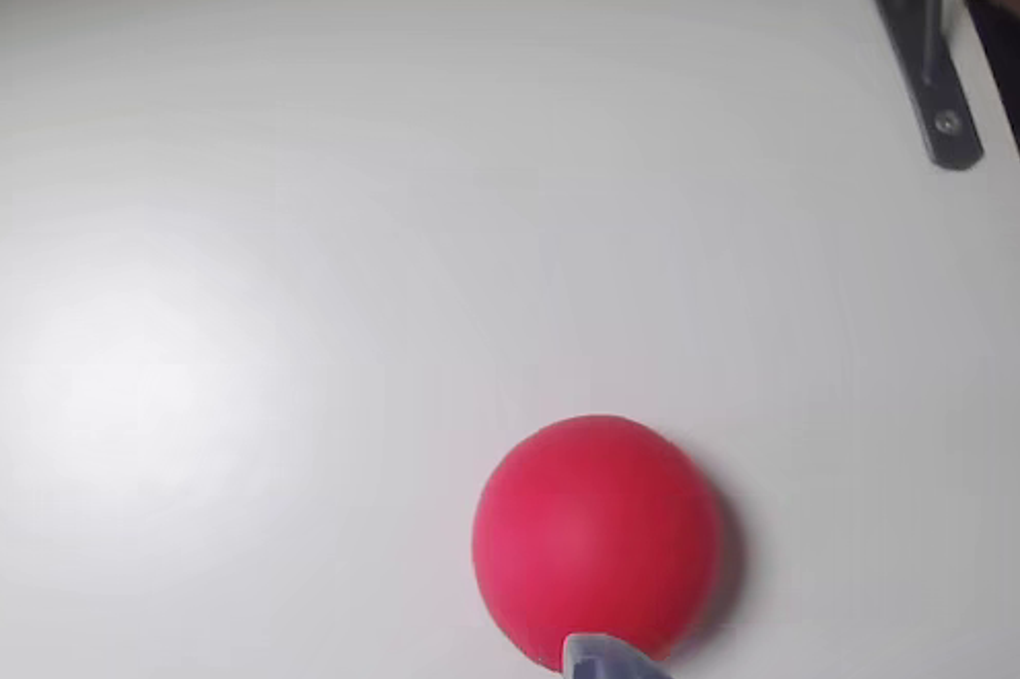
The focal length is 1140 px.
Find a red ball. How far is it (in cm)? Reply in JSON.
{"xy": [595, 540], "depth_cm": 24.8}
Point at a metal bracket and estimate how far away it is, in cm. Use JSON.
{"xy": [928, 60], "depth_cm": 30.4}
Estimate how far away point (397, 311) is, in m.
0.305
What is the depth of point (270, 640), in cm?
29.7
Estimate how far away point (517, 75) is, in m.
0.314
